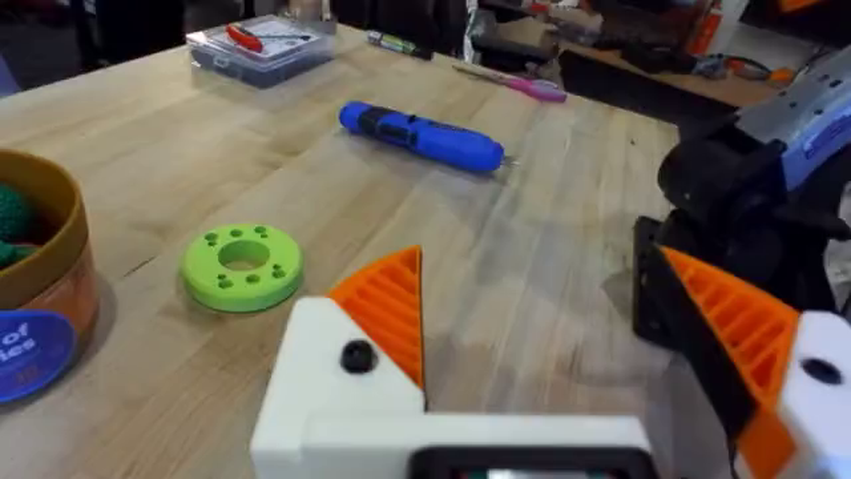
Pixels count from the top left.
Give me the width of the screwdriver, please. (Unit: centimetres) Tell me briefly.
The width across the screwdriver works out to 4.4 centimetres.

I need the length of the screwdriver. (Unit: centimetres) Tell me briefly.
End to end, the screwdriver spans about 21.0 centimetres.

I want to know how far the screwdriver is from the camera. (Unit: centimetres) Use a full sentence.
The distance between the camera and the screwdriver comes out to 57.7 centimetres.

